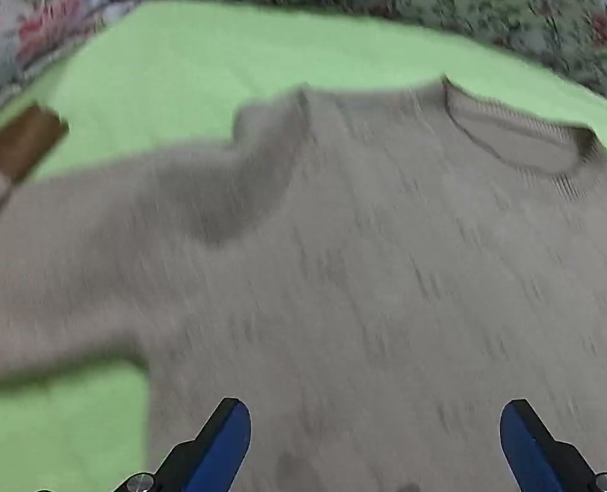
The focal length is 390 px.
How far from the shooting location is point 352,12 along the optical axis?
1.293ft

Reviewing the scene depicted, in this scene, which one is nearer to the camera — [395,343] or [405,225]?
[395,343]

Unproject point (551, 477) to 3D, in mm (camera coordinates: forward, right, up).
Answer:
(61, 52, -49)

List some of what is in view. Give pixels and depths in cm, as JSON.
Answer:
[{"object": "beige knitted sweater", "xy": [383, 279], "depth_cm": 19.2}, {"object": "bright green sheet", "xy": [269, 58], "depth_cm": 32.2}]

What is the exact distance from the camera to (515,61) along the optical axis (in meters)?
0.380

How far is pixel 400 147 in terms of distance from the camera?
0.254 meters

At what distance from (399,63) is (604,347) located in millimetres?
295

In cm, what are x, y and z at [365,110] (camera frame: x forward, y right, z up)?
(27.8, 4.2, 10.1)

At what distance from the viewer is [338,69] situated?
320mm

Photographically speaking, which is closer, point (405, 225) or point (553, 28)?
point (405, 225)

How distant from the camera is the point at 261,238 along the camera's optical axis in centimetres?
20.5

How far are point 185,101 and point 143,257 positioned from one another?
145 mm

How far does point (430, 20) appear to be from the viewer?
391 mm

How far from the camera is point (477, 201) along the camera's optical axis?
0.234m

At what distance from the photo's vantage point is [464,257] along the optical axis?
0.206 metres

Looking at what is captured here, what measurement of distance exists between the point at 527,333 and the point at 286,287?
0.129m

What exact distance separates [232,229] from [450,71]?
0.890 feet

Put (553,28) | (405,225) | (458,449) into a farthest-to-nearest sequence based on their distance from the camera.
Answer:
(553,28) → (405,225) → (458,449)
